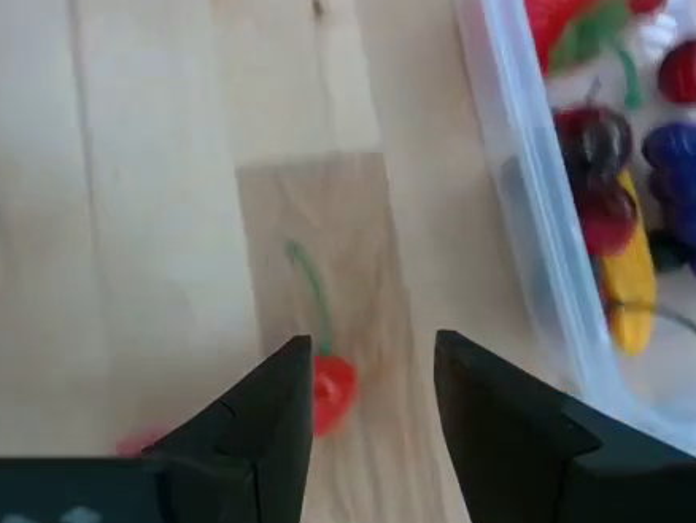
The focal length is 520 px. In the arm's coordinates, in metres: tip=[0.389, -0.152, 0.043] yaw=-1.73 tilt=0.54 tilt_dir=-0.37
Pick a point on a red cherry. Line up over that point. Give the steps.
Red cherry: pixel (331, 387)
Where the gripper would land: (346, 356)
Error right in the image ≈ -0.005 m
Error up in the image ≈ -0.009 m
Image right, in the arm's axes = (cos(yaw), sin(yaw)) = (cos(-1.73), sin(-1.73)) = (-0.159, -0.987)
Image up, in the arm's axes = (-sin(yaw), cos(yaw)) = (0.987, -0.159)
Move = error right * image right + error up * image up = -0.005 * (-0.159, -0.987) + (-0.009) * (0.987, -0.159) = (-0.008, 0.006) m
Goal = tip + move = (0.389, -0.152) + (-0.008, 0.006) = (0.381, -0.146) m
Distance to move = sqrt((-0.008)^2 + 0.006^2) = 0.010 m
Lined up to begin with (within 0.02 m)? 0.010 < 0.02, so yes
